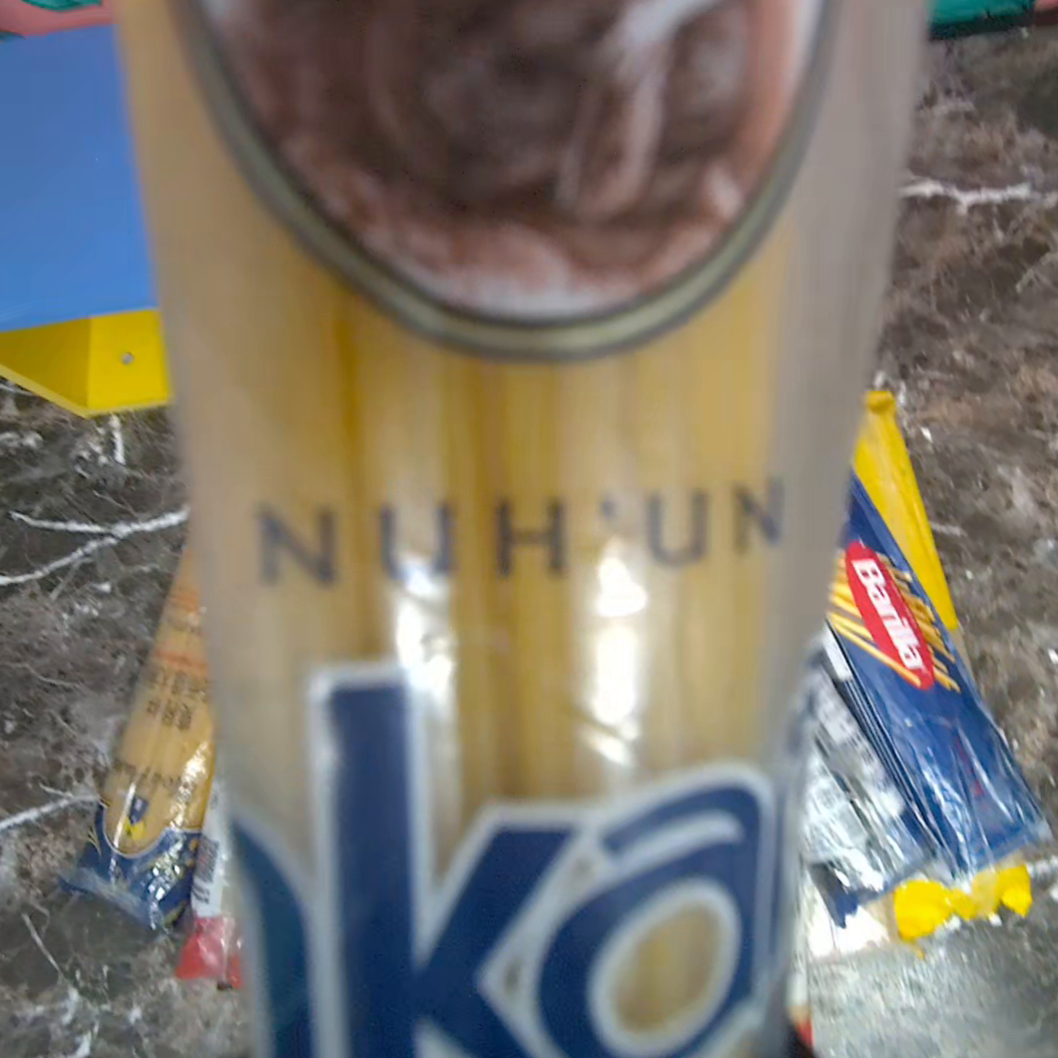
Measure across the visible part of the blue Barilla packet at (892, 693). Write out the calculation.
True span: about 7.5 cm
Endpoints: (855, 715), (960, 654)
Span in pixels = sqrt((960 - 855)^2 + (715 - 654)^2) = 121 px
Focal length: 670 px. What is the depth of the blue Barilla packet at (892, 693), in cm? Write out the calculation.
Depth = focal length * true span / span in pixels = 670 * 7.5 / 121 = 41.5 cm
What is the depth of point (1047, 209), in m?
0.534
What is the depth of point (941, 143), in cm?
55.5
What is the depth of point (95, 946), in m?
0.433
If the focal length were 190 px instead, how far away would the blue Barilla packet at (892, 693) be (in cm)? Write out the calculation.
Depth = focal length * true span / span in pixels = 190 * 7.5 / 121 = 11.8 cm
